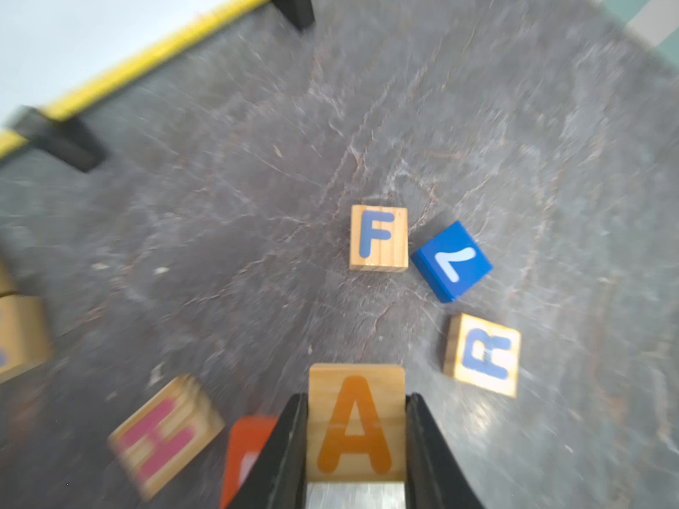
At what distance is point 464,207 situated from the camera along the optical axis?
0.551 ft

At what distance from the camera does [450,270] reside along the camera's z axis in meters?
0.14

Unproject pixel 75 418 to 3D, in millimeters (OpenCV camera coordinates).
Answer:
(-118, 69, 138)

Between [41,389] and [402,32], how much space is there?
275 millimetres

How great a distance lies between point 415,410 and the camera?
0.08m

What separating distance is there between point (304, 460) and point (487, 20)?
271 mm

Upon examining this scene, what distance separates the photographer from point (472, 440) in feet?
0.46

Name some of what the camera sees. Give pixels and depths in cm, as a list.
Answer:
- block (356, 427): 8.2 cm

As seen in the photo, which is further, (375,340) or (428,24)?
(428,24)

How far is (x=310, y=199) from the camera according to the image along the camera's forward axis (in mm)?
166

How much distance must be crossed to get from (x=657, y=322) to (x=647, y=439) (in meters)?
0.06

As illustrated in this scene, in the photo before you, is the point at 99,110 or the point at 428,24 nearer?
the point at 99,110

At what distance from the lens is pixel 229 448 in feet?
0.41

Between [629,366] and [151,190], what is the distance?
27.7 centimetres

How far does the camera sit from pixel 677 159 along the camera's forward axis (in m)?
0.18

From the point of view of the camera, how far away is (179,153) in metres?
0.17

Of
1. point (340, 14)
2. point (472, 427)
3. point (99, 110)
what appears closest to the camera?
point (472, 427)

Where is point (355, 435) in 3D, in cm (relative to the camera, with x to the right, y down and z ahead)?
(0.5, 4.7, 8.2)
